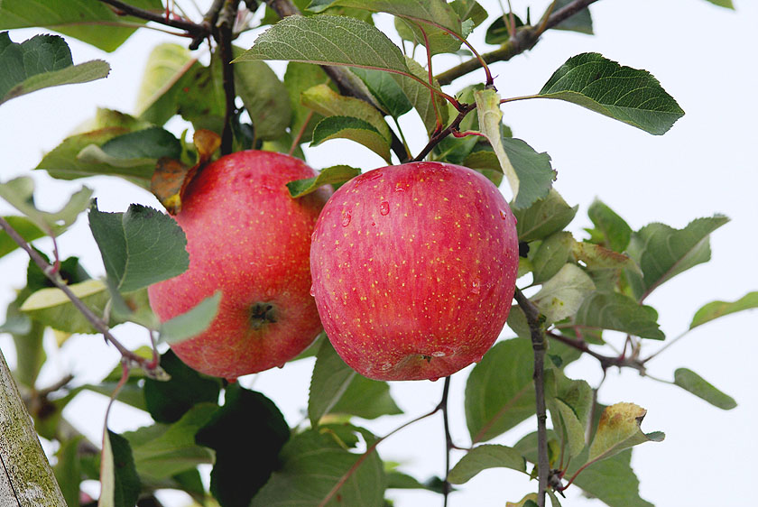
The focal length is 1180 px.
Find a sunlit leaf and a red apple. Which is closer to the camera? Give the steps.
Sunlit leaf: pixel (614, 93), depth ≈ 40.9 cm
Red apple: pixel (245, 264), depth ≈ 48.5 cm
Comparison: 40.9 < 48.5
Closer: sunlit leaf
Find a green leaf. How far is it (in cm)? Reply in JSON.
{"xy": [328, 44], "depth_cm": 40.2}
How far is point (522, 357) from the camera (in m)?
0.597
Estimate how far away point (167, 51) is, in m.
0.663
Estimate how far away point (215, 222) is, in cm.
49.3
